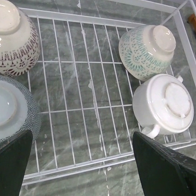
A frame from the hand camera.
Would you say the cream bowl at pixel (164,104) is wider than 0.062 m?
yep
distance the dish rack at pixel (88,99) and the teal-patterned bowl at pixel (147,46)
0.139 m
